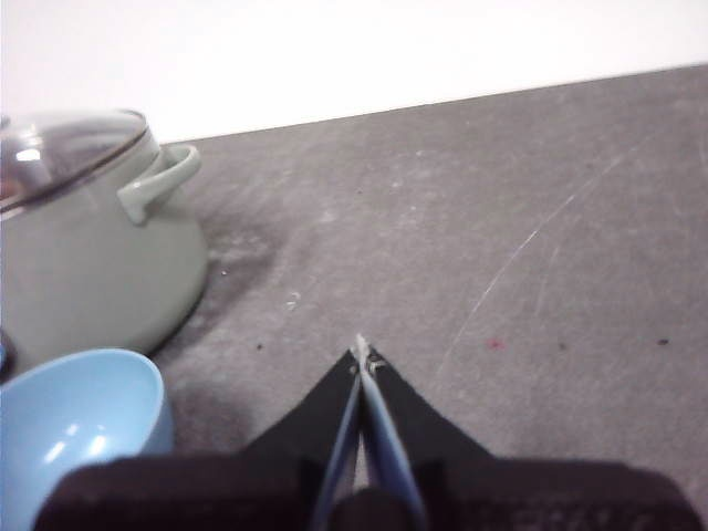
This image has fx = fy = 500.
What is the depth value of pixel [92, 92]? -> I'd estimate 0.841 m.
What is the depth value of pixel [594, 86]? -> I'd estimate 0.658 m.
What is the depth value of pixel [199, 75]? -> I'd estimate 0.795 m.
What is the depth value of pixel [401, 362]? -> I'd estimate 0.308 m.
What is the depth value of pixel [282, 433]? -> I'd estimate 0.086 m.
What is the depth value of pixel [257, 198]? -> I'd estimate 0.578 m.
